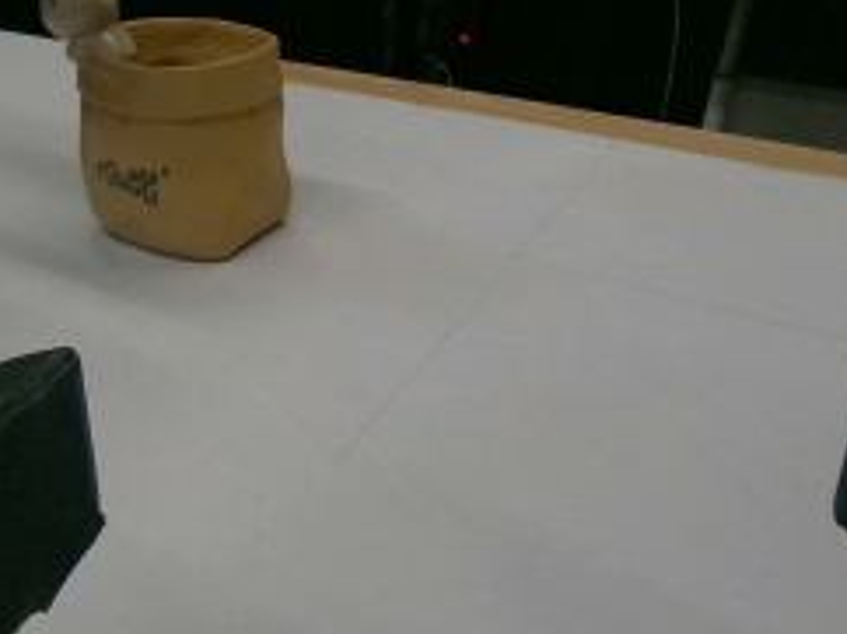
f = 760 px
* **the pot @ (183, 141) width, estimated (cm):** 7.8
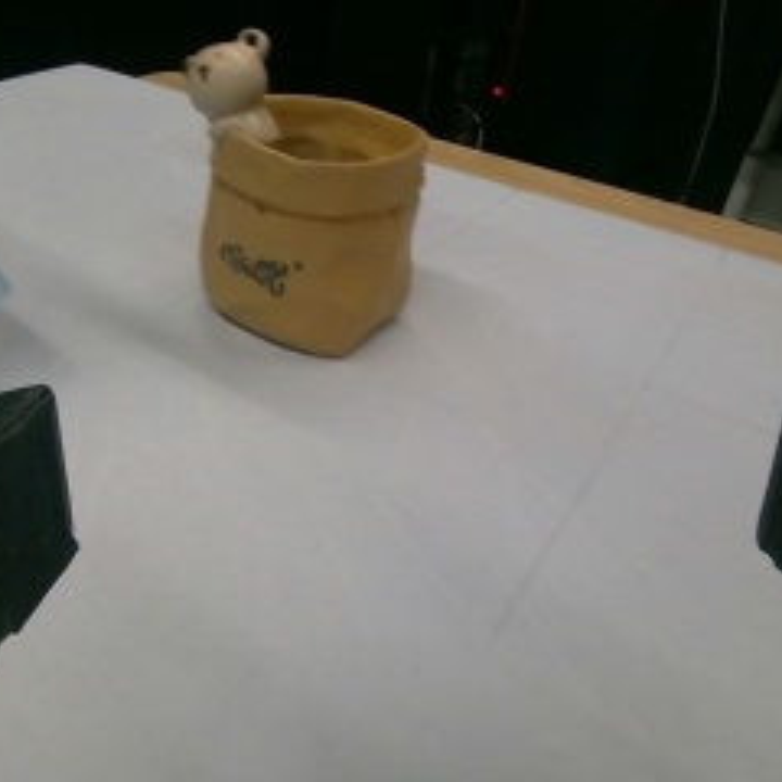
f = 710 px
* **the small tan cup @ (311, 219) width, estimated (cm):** 7.6
